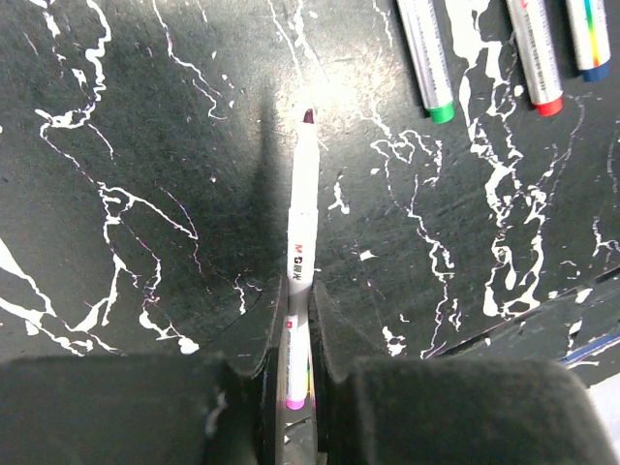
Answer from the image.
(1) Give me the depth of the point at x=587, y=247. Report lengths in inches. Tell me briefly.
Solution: It's about 8.9 in away.
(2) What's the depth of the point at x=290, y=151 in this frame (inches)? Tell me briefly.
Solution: 5.9 in, roughly.
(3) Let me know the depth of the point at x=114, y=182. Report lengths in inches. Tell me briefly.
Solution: Close to 5.4 in.
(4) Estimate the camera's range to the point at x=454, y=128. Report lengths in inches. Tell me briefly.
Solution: It's roughly 6.5 in from the lens.
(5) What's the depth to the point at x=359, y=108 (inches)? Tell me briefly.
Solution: Somewhere near 5.9 in.
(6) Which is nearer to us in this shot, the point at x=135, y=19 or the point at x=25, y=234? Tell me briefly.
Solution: The point at x=135, y=19 is closer to the camera.
